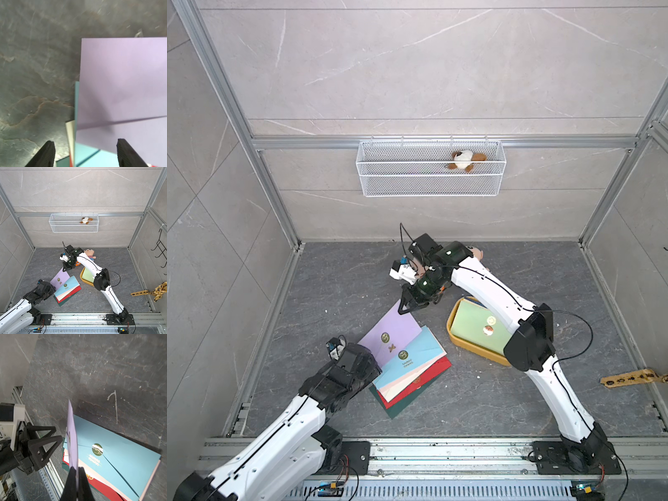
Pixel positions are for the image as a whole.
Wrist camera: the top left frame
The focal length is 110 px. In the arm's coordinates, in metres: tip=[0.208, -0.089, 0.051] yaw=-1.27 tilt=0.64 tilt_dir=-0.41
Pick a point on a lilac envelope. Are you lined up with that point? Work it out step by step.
Lilac envelope: at (149, 73)
Where the gripper would land, going straight down: (71, 129)
Offset right in the image ≈ 0.075 m
Offset up in the image ≈ 0.064 m
Image right, in the arm's axes = (cos(yaw), sin(yaw)) = (cos(-1.27), sin(-1.27)) = (0.296, -0.955)
Image up, in the arm's axes = (-sin(yaw), cos(yaw)) = (0.955, 0.296)
Move = offset right × image right + offset up × image up = 0.075 × (0.296, -0.955) + 0.064 × (0.955, 0.296) = (0.083, -0.053) m
Goal = tip + move = (0.208, -0.089) + (0.083, -0.053) = (0.291, -0.142) m
Distance to move = √(0.083² + (-0.053)²) = 0.098 m
Lined up (within 0.02 m)? 0.098 ≥ 0.02, so no
